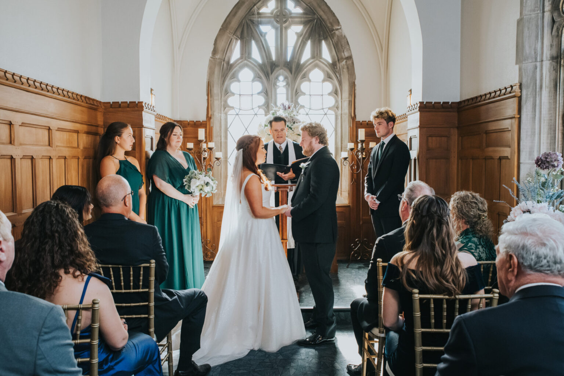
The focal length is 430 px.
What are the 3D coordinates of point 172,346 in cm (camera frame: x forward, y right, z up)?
(328, -83, -120)

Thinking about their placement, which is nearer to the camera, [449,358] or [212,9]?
[449,358]

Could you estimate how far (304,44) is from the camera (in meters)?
6.62

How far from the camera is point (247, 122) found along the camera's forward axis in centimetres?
673

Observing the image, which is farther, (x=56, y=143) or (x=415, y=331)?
(x=56, y=143)

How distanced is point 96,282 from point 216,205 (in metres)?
4.75

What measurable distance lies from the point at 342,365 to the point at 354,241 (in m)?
3.45

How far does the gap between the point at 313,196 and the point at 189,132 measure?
368cm

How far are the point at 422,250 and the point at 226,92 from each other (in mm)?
5341

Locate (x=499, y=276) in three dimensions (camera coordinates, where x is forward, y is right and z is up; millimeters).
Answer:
(1259, 632, -257)

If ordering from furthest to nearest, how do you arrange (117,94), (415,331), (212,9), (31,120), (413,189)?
(212,9) > (117,94) > (31,120) > (413,189) > (415,331)

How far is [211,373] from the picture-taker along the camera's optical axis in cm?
280

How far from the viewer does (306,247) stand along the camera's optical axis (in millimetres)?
3352

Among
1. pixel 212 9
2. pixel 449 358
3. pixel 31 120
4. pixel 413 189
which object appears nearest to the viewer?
pixel 449 358

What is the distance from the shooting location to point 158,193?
12.8ft

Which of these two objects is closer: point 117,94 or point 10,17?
point 10,17

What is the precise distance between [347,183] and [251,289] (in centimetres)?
359

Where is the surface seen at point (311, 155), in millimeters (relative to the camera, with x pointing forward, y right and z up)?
(3379, 233, 256)

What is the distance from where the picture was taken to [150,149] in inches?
180

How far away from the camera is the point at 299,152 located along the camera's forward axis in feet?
17.0

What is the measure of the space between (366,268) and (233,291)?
2.83 metres

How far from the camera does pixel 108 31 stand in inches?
167

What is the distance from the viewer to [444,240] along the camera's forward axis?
5.78 ft
